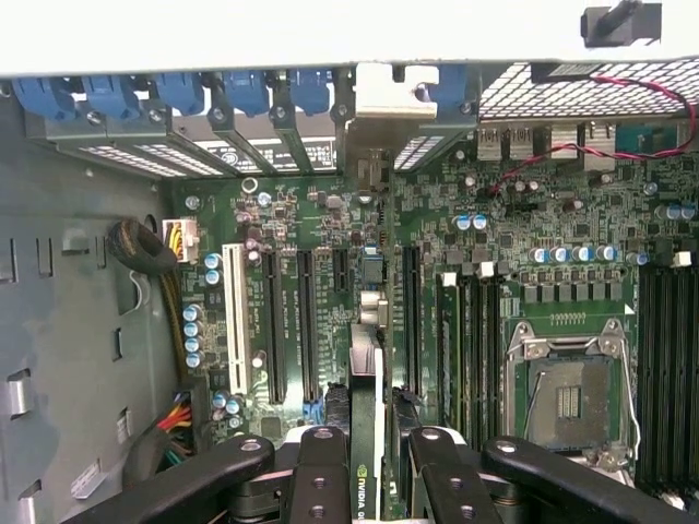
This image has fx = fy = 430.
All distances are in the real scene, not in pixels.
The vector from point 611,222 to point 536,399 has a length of 12 cm.
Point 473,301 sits 25 cm from the camera.
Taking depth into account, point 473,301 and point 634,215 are 11 cm apart.
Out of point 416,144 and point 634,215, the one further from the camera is point 634,215.
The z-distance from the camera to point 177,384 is 26 cm.
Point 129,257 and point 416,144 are 13 cm apart.
